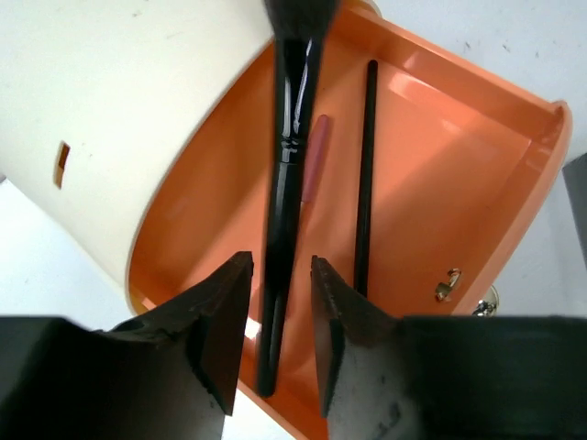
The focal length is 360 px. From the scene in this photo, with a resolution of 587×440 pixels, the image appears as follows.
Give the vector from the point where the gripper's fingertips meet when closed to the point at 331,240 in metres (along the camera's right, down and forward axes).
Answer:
(0.026, -0.007, 0.043)

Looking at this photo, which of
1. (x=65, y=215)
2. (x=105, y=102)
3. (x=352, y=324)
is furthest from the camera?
(x=65, y=215)

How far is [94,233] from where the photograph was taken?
0.16 m

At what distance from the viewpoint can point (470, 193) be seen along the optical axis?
18.3 centimetres

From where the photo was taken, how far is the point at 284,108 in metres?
0.12

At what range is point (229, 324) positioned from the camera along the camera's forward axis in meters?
0.11

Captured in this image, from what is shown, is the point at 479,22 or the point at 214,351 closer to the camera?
the point at 214,351

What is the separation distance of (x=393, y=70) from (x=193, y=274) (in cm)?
15.9

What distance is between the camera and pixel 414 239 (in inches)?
7.26

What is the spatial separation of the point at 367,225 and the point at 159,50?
0.12 metres

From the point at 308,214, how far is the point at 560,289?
0.27m

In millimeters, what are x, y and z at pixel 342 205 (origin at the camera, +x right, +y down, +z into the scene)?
(26, -9, 194)

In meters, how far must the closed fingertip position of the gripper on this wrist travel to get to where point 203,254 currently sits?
0.07

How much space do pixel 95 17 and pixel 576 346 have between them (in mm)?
197

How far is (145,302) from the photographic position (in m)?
0.18

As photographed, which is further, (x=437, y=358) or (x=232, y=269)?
(x=232, y=269)

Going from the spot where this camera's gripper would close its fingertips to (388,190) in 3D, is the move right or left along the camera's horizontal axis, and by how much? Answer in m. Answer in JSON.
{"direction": "right", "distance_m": 0.056}

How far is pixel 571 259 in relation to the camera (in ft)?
1.05

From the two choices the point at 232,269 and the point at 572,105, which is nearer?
the point at 232,269

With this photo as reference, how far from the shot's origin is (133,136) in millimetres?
143

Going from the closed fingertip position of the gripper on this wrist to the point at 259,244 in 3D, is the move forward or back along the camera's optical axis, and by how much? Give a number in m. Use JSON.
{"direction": "forward", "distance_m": 0.048}

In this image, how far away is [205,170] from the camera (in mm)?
205

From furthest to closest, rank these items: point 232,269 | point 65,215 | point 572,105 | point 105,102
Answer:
point 572,105, point 65,215, point 105,102, point 232,269

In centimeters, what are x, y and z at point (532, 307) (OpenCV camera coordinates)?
(21.5, 7.6, 32.1)

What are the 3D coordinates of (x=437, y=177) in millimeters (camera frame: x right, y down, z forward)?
(75, -24, 188)

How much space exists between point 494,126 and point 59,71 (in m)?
0.21

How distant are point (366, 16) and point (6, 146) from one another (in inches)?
7.59
